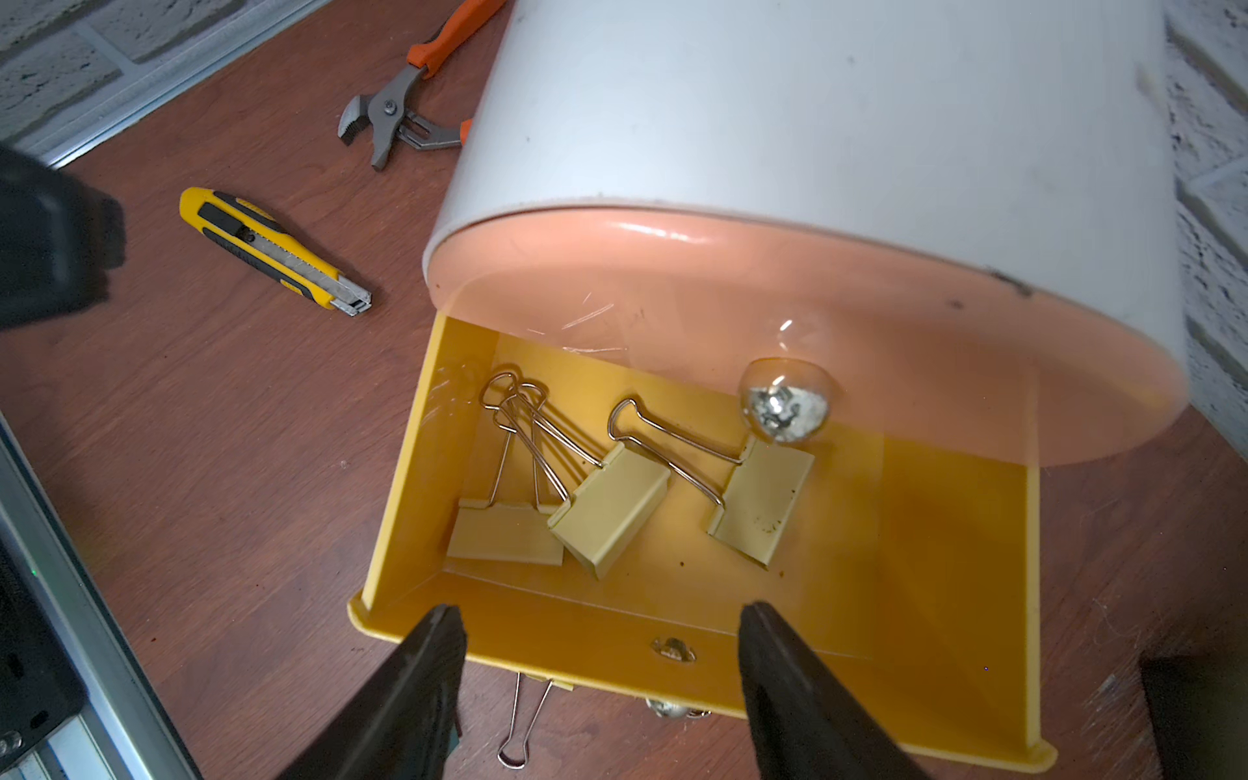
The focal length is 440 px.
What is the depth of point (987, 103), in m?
0.07
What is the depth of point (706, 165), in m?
0.07
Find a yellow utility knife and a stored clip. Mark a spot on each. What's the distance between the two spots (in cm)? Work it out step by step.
Yellow utility knife: pixel (240, 229), depth ≈ 30.6 cm
Stored clip: pixel (517, 534), depth ≈ 26.5 cm
Difference across the image ≈ 27.4 cm
Depth difference = 30.6 - 26.5 = 4.1 cm
Distance = √(difference across the image² + depth difference²) = √(27.4² + 4.1²) = 27.7 cm
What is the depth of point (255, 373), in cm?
30.7
